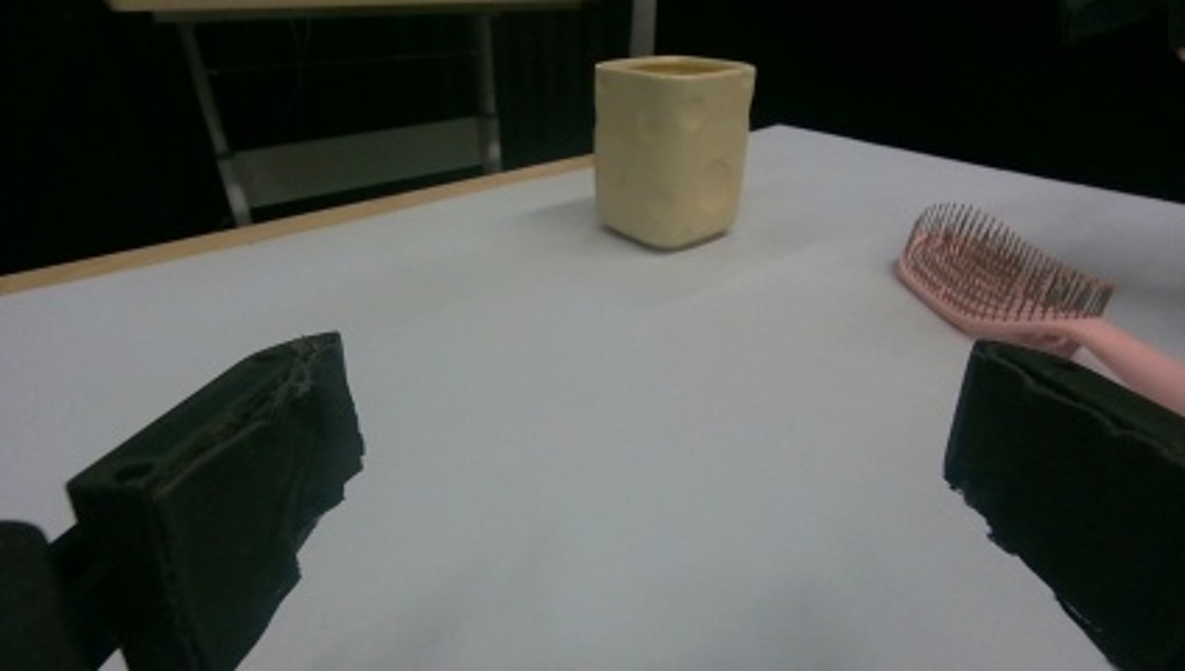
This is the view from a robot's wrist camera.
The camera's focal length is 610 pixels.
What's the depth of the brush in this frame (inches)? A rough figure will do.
13
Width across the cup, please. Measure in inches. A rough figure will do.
4
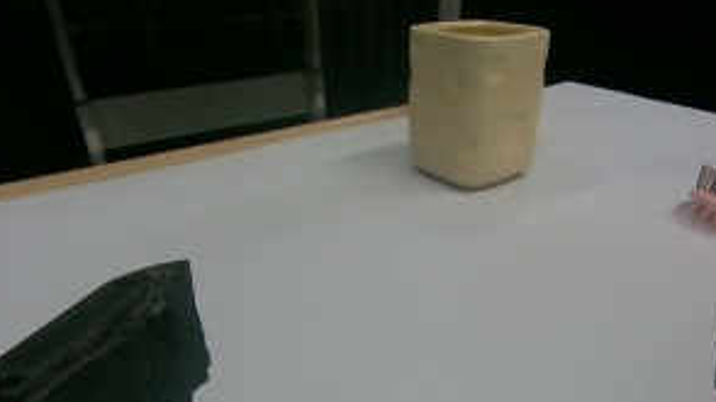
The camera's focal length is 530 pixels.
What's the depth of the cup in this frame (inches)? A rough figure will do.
14
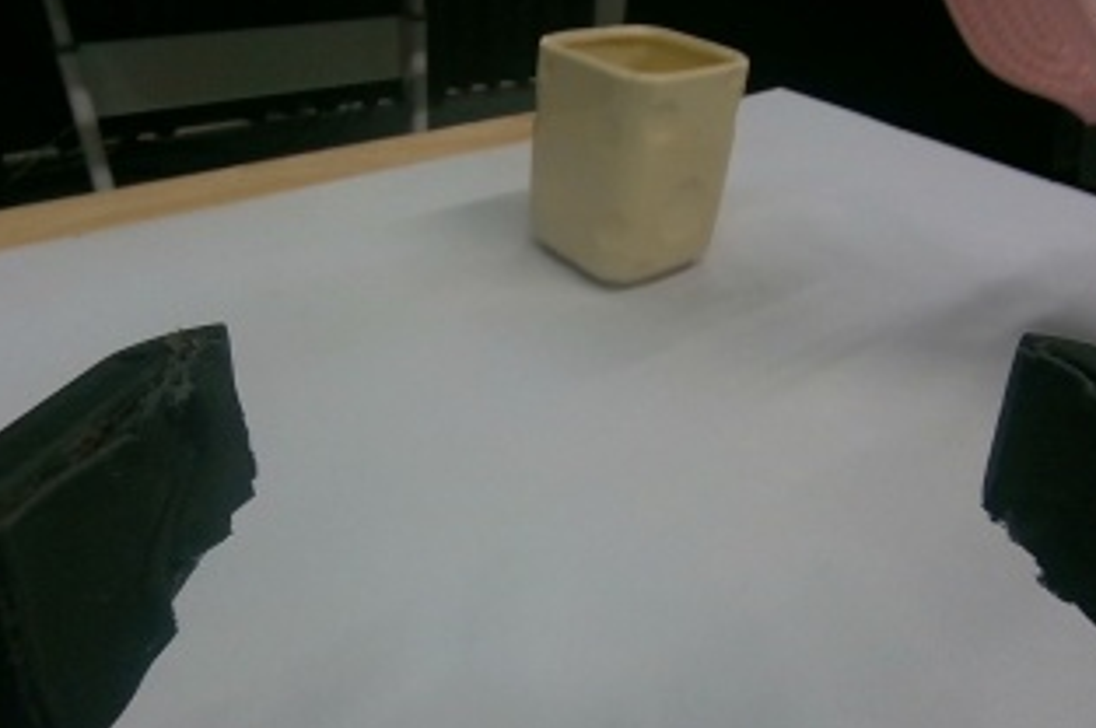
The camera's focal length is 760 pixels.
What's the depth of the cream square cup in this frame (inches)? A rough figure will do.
13
